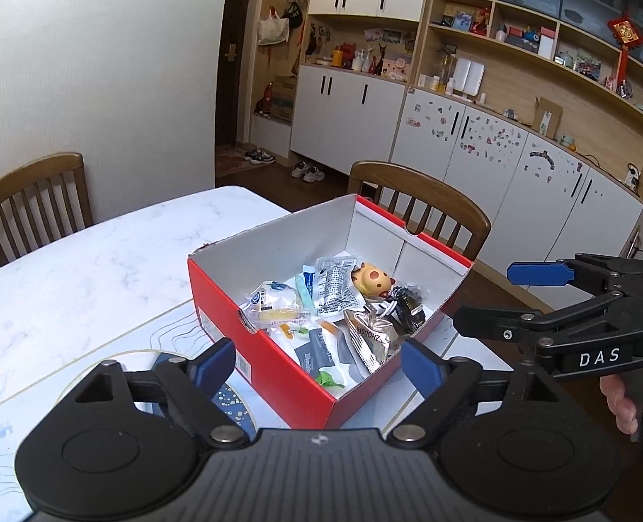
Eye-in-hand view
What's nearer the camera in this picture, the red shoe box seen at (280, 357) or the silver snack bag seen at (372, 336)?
The red shoe box

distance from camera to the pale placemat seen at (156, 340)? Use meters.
0.333 meters

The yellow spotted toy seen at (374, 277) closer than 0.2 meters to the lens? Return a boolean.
False

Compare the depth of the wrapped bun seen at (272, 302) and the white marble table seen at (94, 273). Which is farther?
The white marble table

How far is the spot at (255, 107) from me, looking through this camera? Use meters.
2.813 meters

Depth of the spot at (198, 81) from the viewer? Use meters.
1.045 meters

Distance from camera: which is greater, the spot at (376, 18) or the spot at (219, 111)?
The spot at (219, 111)

